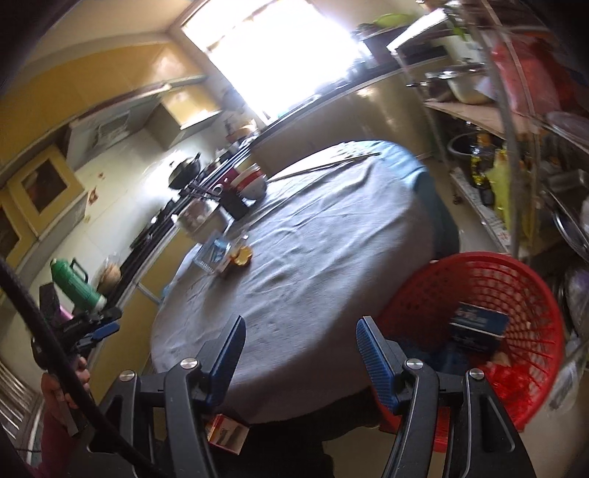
Prompt: Based on this photo, what's the distance between the surface at [286, 165] and the surface at [128, 142]?
Response: Around 137.1 centimeters.

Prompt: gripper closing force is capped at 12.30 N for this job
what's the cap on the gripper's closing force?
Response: 12.30 N

Prompt: Is the dark blue box near [479, 324] or the surface at [128, 142] the nearer one?
Response: The dark blue box near [479, 324].

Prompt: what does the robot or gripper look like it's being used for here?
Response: tidying or sorting household items

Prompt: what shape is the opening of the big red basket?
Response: it's round.

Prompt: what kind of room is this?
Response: it looks like a kitchen with yellow cabinets and metal shelves.

